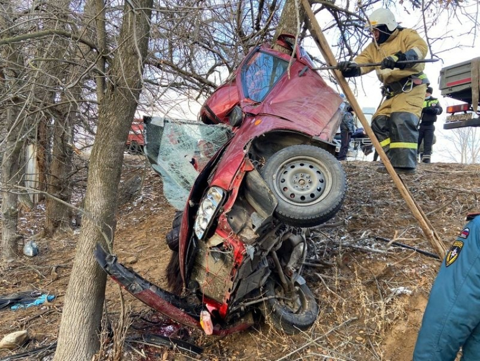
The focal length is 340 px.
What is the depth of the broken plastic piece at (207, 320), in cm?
280.3
